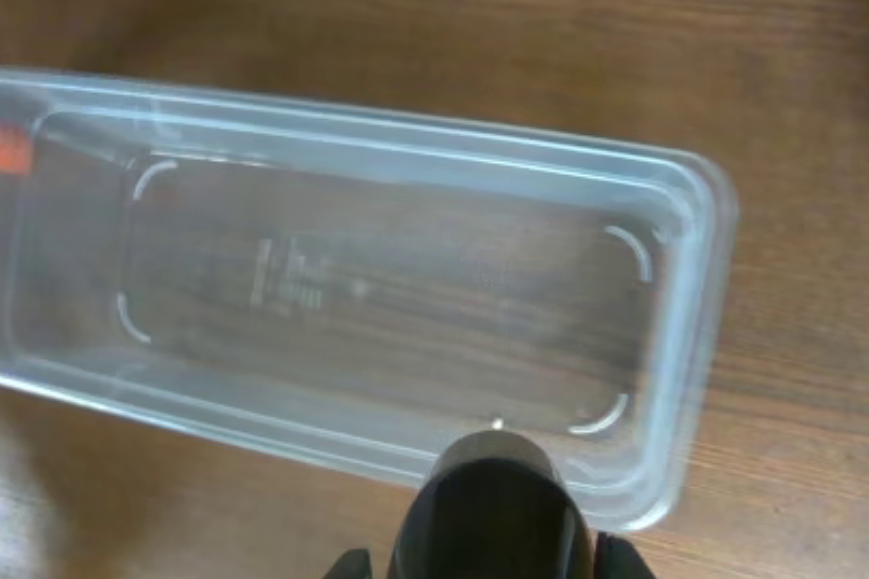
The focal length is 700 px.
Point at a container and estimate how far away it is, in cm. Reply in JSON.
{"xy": [323, 283], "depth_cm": 37.1}
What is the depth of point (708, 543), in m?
0.332
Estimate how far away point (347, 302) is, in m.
0.368
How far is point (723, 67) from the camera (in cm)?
32.6
